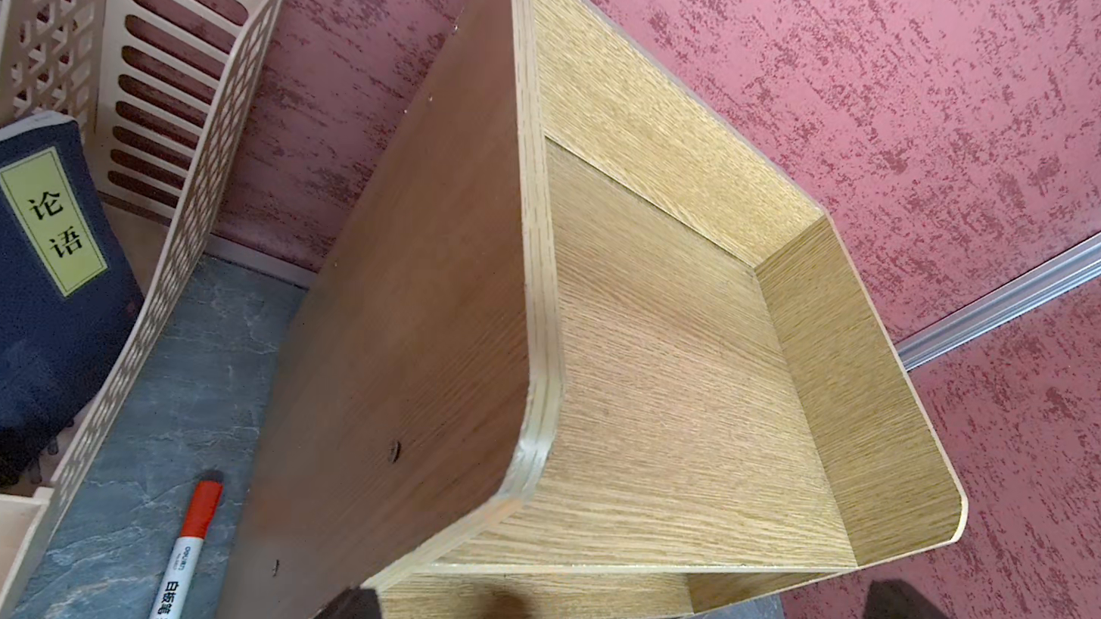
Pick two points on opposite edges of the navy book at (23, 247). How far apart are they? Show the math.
Real size ≈ 21.0 cm
Edge pixels: (23, 119), (23, 470)
Apparent size = 470 - 119 = 351 px
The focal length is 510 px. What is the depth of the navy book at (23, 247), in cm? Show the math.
Distance = focal length × real size / apparent size = 510 × 21.0 / 351 = 30.5 cm
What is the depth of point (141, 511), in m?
0.361
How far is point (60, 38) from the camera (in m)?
0.293
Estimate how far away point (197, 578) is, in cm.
36.4
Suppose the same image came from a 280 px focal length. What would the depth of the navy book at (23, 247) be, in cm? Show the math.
Distance = focal length × real size / apparent size = 280 × 21.0 / 351 = 16.8 cm
